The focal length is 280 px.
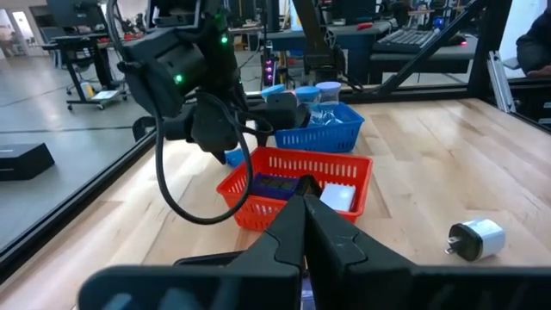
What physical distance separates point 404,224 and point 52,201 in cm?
232.0

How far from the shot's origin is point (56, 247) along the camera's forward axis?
0.32m

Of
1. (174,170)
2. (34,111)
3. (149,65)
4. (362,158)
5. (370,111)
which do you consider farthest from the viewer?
(34,111)

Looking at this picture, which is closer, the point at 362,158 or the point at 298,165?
the point at 362,158

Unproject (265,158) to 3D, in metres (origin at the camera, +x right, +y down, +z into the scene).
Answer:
(-0.017, 0.002, 0.386)

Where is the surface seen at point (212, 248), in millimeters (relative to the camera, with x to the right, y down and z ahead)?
(-71, 99, 301)

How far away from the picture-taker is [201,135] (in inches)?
12.92

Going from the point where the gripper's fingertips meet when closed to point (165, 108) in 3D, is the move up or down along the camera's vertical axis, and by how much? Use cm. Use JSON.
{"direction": "up", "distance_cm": 6.8}

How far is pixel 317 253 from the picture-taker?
8.0 centimetres

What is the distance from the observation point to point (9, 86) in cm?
467.5

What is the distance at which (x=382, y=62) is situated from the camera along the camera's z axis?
3.066 feet

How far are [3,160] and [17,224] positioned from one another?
31.36 inches

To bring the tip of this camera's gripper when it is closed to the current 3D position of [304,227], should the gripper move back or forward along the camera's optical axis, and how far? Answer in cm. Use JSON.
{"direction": "back", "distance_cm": 3.1}

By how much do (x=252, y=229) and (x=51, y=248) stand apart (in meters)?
0.23

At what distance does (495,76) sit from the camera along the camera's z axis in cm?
60.4

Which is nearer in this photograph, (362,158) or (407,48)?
(362,158)

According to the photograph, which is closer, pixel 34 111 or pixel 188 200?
pixel 188 200

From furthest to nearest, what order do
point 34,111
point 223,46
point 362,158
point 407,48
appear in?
1. point 34,111
2. point 407,48
3. point 362,158
4. point 223,46

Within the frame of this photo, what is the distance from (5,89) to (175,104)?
623.8 centimetres

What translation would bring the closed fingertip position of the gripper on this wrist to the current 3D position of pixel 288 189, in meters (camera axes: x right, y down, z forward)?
(0.003, 0.019, 0.225)

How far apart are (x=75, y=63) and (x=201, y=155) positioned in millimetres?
4161

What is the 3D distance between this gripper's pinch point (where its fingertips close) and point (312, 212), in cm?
2.2

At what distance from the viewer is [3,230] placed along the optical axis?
64.90 inches

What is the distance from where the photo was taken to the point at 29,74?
16.444 feet

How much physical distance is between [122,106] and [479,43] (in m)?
4.17

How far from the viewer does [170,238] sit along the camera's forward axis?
0.32m

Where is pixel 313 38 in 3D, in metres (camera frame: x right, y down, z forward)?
(0.078, -0.260, 0.606)
